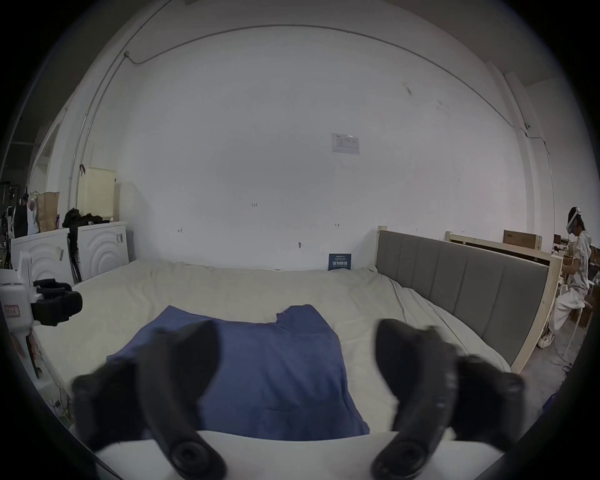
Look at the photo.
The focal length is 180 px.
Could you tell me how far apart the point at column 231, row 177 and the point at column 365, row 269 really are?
Approximately 1.22m
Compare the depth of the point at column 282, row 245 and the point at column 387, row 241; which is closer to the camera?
The point at column 387, row 241
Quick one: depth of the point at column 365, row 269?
Approximately 1.26m
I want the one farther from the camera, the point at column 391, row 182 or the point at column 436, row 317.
The point at column 391, row 182
